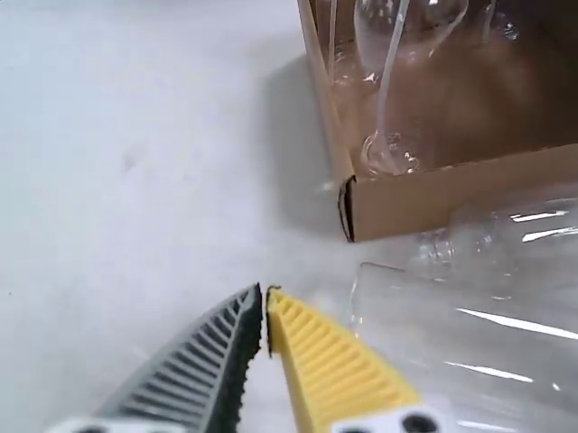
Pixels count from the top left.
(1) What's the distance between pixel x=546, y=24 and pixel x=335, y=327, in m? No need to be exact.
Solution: Roughly 0.29 meters
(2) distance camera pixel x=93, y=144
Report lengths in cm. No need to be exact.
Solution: Roughly 31 centimeters
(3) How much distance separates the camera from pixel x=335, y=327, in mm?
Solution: Roughly 111 millimeters
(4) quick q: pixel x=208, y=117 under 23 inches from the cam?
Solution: Yep
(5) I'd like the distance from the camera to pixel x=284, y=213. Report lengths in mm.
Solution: Roughly 252 millimeters
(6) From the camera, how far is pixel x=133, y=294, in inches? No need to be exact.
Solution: Roughly 9 inches
